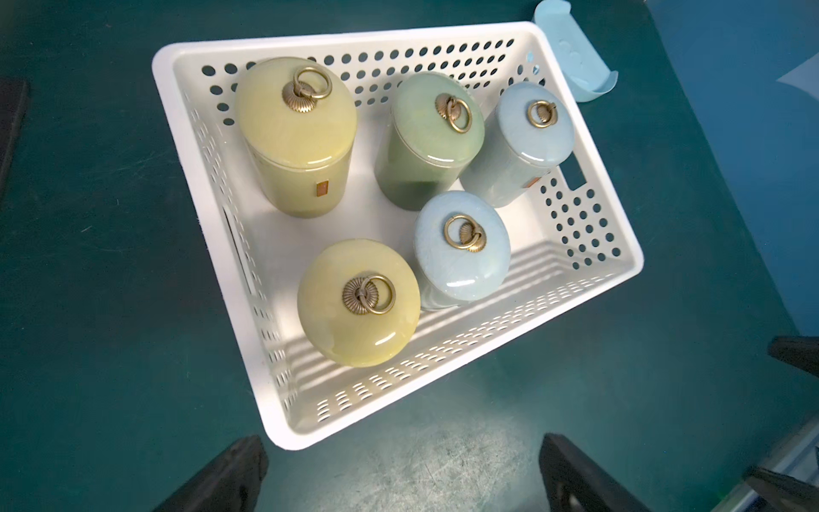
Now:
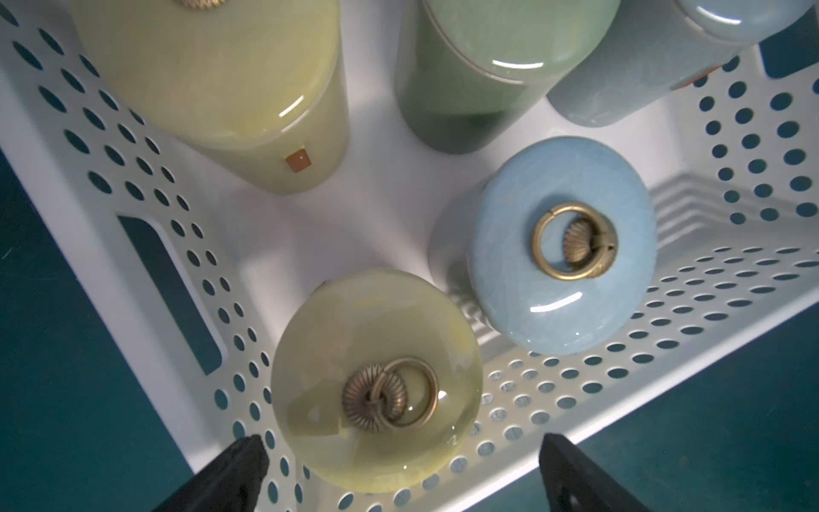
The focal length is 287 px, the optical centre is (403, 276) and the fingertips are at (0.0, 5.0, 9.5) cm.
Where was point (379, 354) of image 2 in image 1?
[363, 274]
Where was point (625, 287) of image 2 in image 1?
[492, 261]
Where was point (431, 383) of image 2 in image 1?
[392, 291]
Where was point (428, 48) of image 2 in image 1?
[395, 152]
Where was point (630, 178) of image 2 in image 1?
[491, 211]
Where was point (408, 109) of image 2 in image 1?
[382, 183]
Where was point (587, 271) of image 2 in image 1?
[471, 246]
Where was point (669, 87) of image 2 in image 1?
[521, 186]
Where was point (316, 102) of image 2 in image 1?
[340, 159]
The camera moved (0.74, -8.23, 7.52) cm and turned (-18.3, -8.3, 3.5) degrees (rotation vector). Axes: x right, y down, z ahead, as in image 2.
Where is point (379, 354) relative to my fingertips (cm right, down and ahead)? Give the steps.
Same point in image 1: (363, 274)
Lens distortion: small
With the camera's turn undone = (363, 274) rotated by (18.3, 8.3, -3.5) degrees = (401, 181)
Shift in y = 181 - 354 = -173 px
Pixels from centre = 181 - 276 = -95 px
Depth = (focal length * move down - pixels from centre * move ahead) / shift = (287 * (-8.23) - (-95) * 7.52) / (-173) = (-2362.01 - (-714.4)) / (-173) = -1647.61 / (-173) = 9.5 cm
Right of the camera: about -0.8 cm
Down from the camera: about 2.4 cm
From the fingertips = (right, down, depth) - fingertips = (-0.8, 2.4, 9.5) - (0.0, 5.0, 9.5) = (-0.8, -2.6, 0.0) cm
Between the fingers? no
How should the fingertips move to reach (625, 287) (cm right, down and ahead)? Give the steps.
Same point in image 1: (492, 261)
Lens distortion: small
With the camera's turn undone = (492, 261) rotated by (18.3, 8.3, -3.5) degrees = (545, 152)
Shift in y = 152 - 287 = -135 px
Pixels from centre = 152 - 276 = -124 px
Depth = (focal length * move down - pixels from centre * move ahead) / shift = (287 * (-8.23) - (-124) * 7.52) / (-135) = (-2362.01 - (-932.48)) / (-135) = -1429.53 / (-135) = 10.6 cm
Right of the camera = (x - centre x) * depth / focal length = (625 - 403) * 10.6 / 287 = 8.2 cm
Down from the camera = (y - centre y) * depth / focal length = (287 - 276) * 10.6 / 287 = 0.4 cm
From the fingertips = (right, down, depth) - fingertips = (8.2, 0.4, 10.6) - (0.0, 5.0, 9.5) = (8.2, -4.6, 1.1) cm
Between the fingers? no
